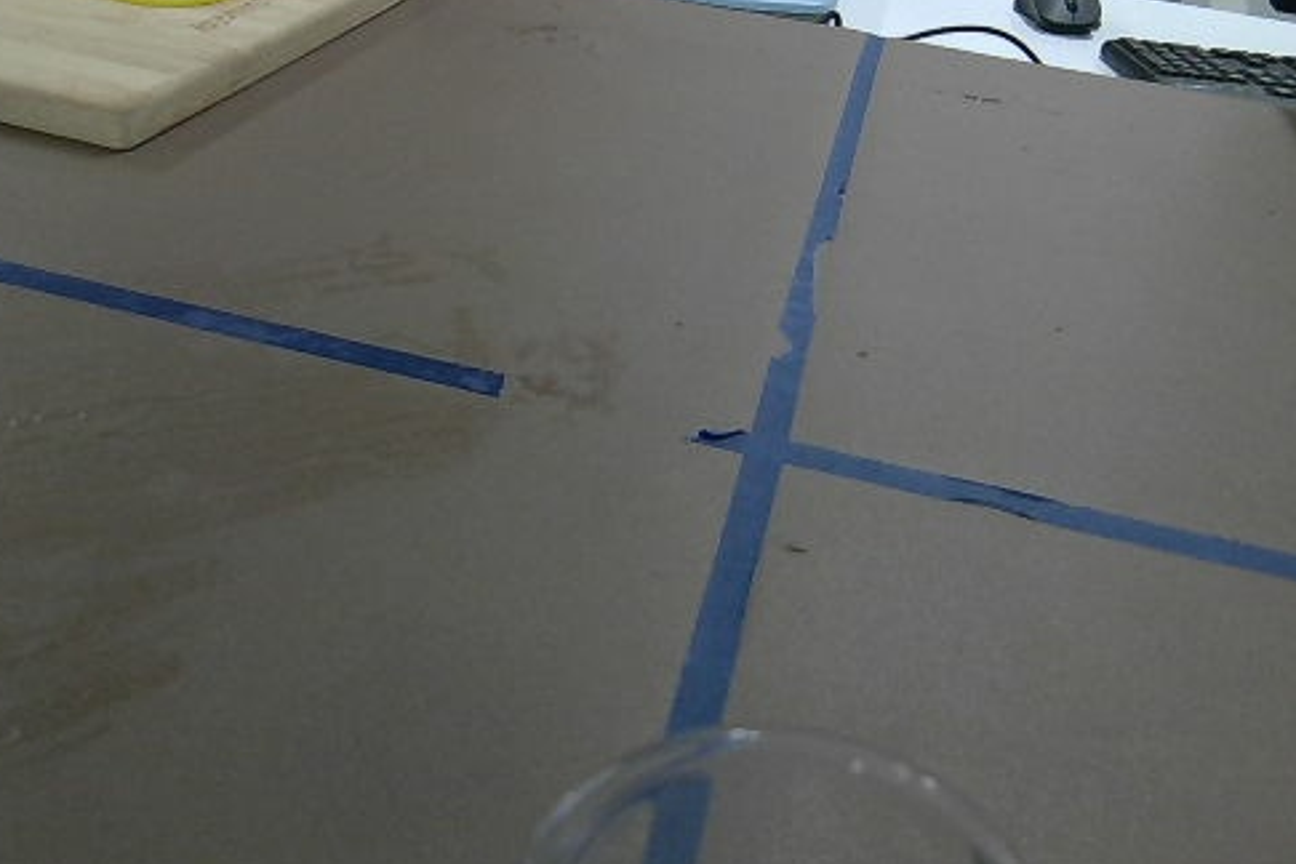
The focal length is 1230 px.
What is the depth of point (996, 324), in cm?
39.4
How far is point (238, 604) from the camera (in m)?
0.249
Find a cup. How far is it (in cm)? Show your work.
Position in the image: (724, 822)
Edges: (540, 825), (988, 825)
Apparent size = 988 - 540 = 448 px
True size ≈ 8.1 cm
Distance from the camera = focal length · true size / apparent size = 1230 · 8.1 / 448 = 22.2 cm
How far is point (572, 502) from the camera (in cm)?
28.9
